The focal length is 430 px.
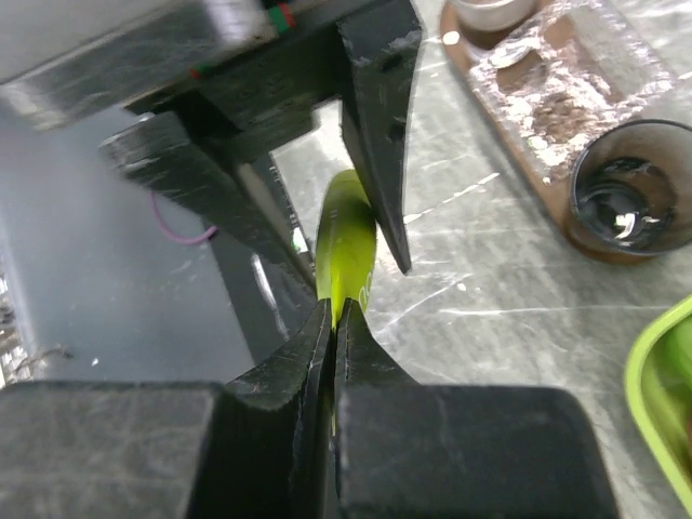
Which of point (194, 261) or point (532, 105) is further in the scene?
point (194, 261)

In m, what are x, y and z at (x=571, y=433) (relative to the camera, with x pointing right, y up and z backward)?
(0.016, -0.013, -0.031)

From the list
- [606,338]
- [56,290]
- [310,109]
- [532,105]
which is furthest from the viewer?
[56,290]

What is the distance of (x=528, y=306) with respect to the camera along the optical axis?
39.7cm

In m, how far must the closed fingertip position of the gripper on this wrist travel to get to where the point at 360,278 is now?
0.017

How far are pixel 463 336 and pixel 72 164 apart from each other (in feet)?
1.990

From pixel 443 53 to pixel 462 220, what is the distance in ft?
0.575

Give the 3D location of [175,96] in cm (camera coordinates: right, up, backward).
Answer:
(-4.8, 4.4, -11.5)

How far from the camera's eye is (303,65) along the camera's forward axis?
12.5 cm

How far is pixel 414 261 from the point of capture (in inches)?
17.23

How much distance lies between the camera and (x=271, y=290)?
0.493 meters

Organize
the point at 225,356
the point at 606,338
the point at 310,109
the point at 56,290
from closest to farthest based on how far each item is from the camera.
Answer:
the point at 310,109, the point at 606,338, the point at 225,356, the point at 56,290

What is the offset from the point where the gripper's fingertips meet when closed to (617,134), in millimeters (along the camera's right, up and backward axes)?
(170, 95, -114)

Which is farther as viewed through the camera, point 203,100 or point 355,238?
point 355,238

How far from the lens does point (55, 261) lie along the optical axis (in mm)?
631

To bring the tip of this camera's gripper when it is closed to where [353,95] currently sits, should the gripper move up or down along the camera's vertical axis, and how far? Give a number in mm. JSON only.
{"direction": "up", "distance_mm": 67}

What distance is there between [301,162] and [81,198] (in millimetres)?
361

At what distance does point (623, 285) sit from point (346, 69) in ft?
1.160

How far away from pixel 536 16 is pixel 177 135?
0.980 feet

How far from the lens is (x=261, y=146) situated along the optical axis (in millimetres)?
182

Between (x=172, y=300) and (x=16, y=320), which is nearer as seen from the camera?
(x=172, y=300)

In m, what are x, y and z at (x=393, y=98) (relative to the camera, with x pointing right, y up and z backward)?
(0.012, 0.049, -0.132)

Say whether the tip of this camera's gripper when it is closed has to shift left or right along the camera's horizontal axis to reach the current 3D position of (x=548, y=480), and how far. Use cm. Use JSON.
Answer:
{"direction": "right", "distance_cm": 1.9}

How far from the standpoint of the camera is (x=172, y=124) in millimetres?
111

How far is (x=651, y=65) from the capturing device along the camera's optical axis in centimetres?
27.7

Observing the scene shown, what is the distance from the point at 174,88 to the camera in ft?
0.365

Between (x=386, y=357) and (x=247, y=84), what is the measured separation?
85 millimetres
